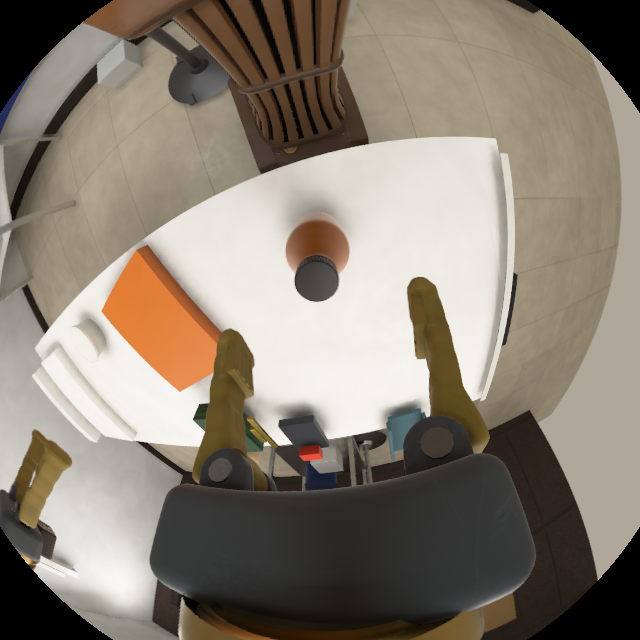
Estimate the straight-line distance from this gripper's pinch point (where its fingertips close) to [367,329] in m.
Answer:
0.30

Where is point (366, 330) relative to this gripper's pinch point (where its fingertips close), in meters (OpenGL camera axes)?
(0.085, -0.018, -0.287)

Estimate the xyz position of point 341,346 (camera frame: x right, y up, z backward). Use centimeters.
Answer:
(4.2, -5.1, -44.3)

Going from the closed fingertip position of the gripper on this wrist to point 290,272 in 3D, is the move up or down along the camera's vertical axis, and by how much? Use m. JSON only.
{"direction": "up", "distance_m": 0.078}

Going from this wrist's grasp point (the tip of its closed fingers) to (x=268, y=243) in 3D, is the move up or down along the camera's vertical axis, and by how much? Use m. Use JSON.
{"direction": "up", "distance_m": 0.120}

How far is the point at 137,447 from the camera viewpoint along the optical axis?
221.7 cm

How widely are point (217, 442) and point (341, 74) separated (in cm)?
112.9

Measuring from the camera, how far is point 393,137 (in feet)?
2.56

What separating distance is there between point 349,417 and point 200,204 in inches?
23.02

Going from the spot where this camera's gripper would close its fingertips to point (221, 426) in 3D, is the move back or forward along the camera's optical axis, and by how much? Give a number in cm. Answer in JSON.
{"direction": "back", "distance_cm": 5.9}

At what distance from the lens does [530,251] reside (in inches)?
40.12

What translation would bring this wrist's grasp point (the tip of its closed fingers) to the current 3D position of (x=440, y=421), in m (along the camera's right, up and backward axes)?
(0.030, -0.026, 0.084)

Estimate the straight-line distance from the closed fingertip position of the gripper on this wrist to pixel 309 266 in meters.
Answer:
0.04

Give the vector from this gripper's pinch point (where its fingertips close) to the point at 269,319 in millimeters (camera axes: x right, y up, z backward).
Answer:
(-94, 3, -274)

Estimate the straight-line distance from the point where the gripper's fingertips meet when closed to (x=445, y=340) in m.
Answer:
0.07

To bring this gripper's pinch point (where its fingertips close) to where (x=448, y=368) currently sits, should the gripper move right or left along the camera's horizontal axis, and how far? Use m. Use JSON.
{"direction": "right", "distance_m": 0.041}

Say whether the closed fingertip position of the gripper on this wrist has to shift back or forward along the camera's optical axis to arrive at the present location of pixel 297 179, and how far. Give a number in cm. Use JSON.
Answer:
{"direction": "forward", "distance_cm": 15.1}

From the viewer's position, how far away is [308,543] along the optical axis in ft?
0.09

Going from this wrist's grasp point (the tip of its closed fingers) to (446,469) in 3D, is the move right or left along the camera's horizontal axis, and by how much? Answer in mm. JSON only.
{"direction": "right", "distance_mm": 22}

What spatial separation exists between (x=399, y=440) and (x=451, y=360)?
26.01 inches
